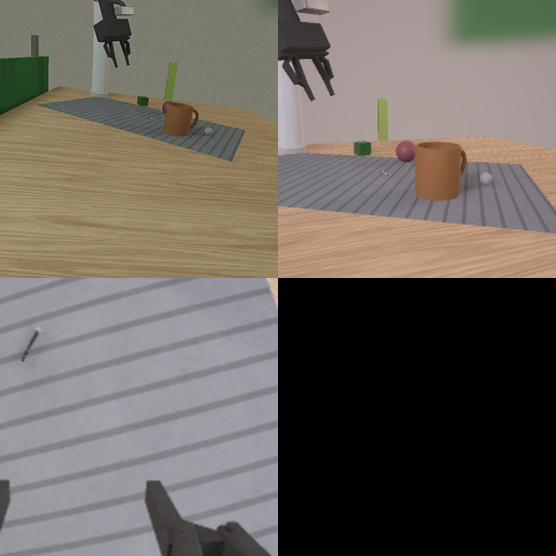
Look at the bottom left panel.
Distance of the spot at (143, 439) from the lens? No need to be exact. 32 cm
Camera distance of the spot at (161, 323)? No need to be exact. 33 cm
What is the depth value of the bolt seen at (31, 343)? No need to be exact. 33 cm
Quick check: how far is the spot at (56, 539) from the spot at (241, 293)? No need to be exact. 25 cm
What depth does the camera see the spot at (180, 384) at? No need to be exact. 33 cm
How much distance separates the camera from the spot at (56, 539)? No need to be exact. 32 cm
